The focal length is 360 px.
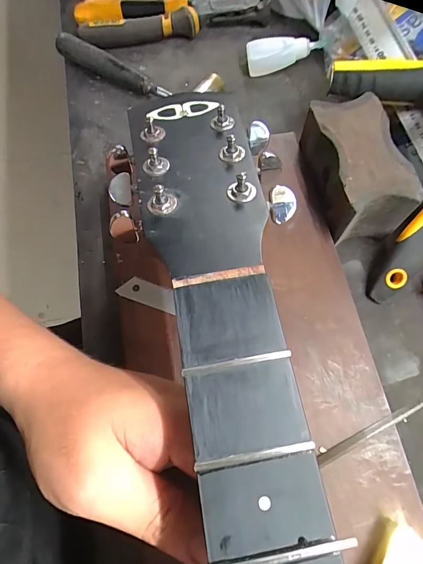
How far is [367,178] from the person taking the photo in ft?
0.847

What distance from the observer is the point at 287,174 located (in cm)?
30.3

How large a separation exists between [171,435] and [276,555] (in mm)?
59

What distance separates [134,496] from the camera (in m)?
0.152

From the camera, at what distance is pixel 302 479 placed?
0.129 m

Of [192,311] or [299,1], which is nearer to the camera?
[192,311]

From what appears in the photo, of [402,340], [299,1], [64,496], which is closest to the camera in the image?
[64,496]

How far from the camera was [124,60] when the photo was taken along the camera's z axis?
37.5 cm

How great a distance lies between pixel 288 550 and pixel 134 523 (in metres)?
0.068

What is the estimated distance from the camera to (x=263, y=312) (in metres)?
0.150

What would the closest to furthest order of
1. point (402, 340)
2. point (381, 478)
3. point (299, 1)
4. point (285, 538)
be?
point (285, 538)
point (381, 478)
point (402, 340)
point (299, 1)

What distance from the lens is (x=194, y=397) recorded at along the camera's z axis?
13.9 centimetres

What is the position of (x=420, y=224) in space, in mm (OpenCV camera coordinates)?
(162, -45, 276)

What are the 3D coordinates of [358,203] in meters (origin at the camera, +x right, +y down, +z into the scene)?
(0.103, -0.055, 0.251)

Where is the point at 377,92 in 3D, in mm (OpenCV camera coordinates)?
(133, -152, 285)

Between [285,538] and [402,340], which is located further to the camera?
[402,340]

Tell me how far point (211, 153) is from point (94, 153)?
0.177 meters

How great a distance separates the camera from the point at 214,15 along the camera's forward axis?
0.373 m

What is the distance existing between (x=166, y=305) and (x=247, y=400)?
138 mm

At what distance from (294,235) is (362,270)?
0.231 ft

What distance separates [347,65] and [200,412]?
11.49 inches

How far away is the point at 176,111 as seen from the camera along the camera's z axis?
0.241m

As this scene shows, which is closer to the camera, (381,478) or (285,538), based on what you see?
(285,538)
